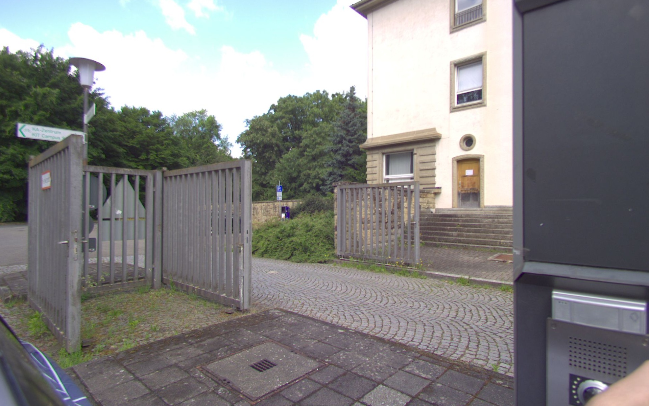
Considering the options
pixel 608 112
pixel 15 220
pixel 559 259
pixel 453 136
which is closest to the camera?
pixel 559 259

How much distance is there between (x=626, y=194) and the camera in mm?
11155

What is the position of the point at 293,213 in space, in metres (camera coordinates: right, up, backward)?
(-1.75, -0.80, -23.02)

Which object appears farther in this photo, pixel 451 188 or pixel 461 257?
pixel 451 188

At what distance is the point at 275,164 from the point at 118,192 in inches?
1733

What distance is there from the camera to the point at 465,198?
48.6ft

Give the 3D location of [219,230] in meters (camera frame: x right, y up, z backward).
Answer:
(-1.55, -0.43, -5.22)

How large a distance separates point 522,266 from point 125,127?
54191 mm

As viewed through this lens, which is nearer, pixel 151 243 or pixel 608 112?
pixel 151 243

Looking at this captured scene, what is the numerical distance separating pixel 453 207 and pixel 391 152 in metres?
4.19

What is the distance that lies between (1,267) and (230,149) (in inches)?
2562

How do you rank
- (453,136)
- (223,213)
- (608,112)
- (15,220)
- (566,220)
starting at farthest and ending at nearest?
(15,220)
(453,136)
(608,112)
(566,220)
(223,213)

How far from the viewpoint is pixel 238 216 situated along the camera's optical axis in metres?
4.96

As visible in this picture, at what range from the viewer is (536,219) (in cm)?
1114

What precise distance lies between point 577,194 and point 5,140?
4986 centimetres

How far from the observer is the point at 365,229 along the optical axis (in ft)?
31.9

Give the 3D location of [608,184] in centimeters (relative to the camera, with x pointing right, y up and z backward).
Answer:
(983, 57, -1147)

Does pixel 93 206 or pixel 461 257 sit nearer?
pixel 461 257

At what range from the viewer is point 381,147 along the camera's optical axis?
57.6ft

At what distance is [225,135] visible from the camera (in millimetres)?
71403

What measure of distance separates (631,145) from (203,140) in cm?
7049

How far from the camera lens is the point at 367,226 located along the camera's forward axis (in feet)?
32.0

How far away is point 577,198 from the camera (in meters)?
12.0
